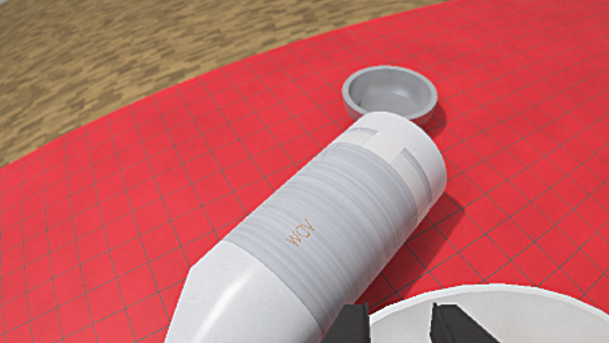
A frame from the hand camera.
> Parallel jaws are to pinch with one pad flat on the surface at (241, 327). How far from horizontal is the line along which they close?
52 degrees
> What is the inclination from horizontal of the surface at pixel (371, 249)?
62 degrees
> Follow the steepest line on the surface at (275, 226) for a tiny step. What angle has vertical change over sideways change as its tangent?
7 degrees
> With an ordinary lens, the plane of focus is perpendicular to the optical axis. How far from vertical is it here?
46 degrees
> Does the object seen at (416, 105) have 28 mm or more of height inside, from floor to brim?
no
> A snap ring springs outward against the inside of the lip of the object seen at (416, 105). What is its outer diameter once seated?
54 mm
